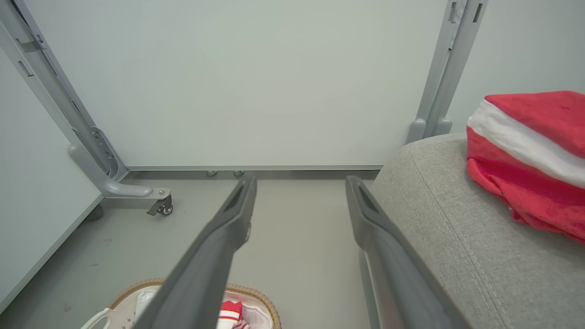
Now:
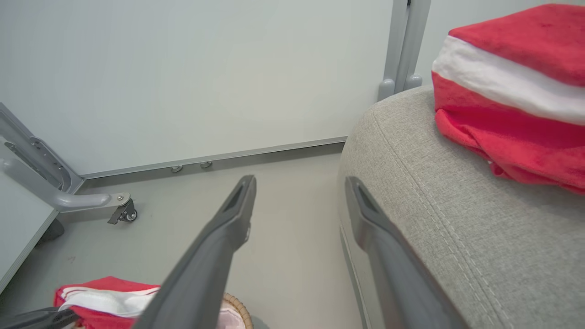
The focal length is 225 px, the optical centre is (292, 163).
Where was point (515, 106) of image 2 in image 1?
[534, 167]
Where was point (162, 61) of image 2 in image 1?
[223, 80]
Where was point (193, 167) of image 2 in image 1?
[225, 173]
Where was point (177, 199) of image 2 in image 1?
[209, 201]
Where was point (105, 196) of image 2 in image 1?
[148, 189]
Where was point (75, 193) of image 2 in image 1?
[119, 181]
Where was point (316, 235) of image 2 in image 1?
[336, 254]
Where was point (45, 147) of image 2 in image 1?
[103, 137]
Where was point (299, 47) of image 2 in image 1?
[343, 82]
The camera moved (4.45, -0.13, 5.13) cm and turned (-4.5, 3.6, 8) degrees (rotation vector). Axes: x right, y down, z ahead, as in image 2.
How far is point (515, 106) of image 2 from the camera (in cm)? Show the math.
Same point in image 1: (534, 167)
Lens distortion: too large to triangulate
Depth by eye ≈ 15.2 cm
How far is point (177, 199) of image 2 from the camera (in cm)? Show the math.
Same point in image 1: (209, 201)
Lens distortion: small
Without the rotation = (209, 201) rotated by (4.5, -3.6, -8) degrees = (199, 196)
Shift in x = 199 - 177 = 22 px
Pixels from centre = 199 - 292 = -93 px
Depth = (focal length · move right - pixels from centre · move ahead) / shift = (225 · 4.45 - (-93) · 5.13) / 22 = (1001.25 - (-477.09)) / 22 = 1478.34 / 22 = 67.2 cm
